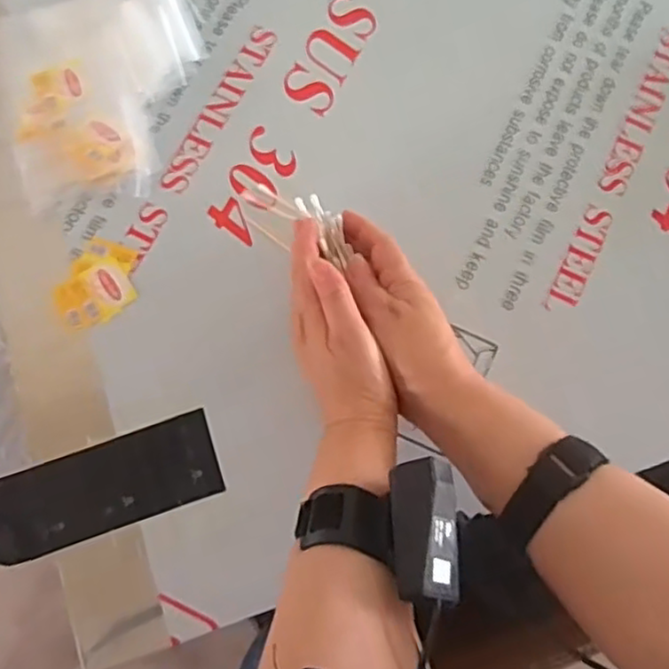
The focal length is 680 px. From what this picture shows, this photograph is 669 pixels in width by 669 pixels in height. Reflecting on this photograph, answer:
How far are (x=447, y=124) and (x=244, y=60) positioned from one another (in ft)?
0.583

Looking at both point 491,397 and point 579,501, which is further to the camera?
point 491,397

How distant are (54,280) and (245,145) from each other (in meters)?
0.182

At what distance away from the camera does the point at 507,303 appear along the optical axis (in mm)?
519

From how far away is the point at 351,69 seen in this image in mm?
553

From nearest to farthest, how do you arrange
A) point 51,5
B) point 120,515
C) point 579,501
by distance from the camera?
point 579,501 → point 120,515 → point 51,5

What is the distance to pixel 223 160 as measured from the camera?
534 millimetres

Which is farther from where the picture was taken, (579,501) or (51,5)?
(51,5)

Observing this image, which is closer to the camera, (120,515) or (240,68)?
(120,515)

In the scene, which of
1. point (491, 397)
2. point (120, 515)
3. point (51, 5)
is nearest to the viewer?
point (491, 397)

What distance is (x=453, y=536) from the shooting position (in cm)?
36.6

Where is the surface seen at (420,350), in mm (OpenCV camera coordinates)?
(54, 7, 430)

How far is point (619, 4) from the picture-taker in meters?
0.569

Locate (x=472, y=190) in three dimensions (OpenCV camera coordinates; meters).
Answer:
(0.110, -0.119, 0.537)

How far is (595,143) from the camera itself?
0.547m

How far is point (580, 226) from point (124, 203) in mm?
359

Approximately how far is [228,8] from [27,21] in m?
0.168

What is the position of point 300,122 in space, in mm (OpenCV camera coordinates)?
(-28, -177, 544)

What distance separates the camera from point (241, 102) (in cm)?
54.5

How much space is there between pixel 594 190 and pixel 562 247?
0.059 metres

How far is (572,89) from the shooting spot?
55.5 centimetres

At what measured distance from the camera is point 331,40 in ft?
1.831

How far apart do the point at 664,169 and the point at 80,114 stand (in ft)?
1.534
